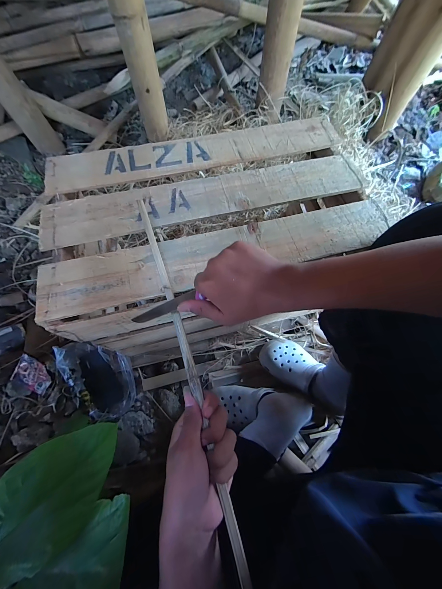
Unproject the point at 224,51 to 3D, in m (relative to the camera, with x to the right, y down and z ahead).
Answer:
(0.018, -1.259, 1.162)

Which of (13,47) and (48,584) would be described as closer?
(48,584)

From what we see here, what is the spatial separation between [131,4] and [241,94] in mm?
675

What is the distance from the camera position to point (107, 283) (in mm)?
344

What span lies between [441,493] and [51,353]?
2.722 ft

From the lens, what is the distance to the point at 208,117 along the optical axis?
35.53 inches

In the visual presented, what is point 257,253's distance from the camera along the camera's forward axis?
26.2 centimetres

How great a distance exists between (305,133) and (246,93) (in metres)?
0.871

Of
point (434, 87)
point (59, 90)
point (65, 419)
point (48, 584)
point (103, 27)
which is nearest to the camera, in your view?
point (48, 584)

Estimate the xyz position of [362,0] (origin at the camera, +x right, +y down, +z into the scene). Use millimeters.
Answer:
(680, -1408, 1077)

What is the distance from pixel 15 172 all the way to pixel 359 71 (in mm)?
1732

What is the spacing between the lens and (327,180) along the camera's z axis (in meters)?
0.422

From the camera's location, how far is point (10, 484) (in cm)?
27.2

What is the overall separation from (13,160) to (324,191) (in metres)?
1.162

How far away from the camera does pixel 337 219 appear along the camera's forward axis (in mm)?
389

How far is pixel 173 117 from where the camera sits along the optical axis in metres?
0.996

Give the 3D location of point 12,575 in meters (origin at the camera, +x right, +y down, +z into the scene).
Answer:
(-0.234, 0.316, 0.253)

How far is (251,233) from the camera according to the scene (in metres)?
0.379

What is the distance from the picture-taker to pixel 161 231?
0.789 meters

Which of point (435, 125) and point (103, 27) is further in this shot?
point (435, 125)

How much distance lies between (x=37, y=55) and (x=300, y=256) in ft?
4.047

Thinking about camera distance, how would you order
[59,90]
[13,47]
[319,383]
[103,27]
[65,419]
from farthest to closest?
1. [59,90]
2. [103,27]
3. [13,47]
4. [65,419]
5. [319,383]

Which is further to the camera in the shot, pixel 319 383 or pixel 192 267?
pixel 319 383
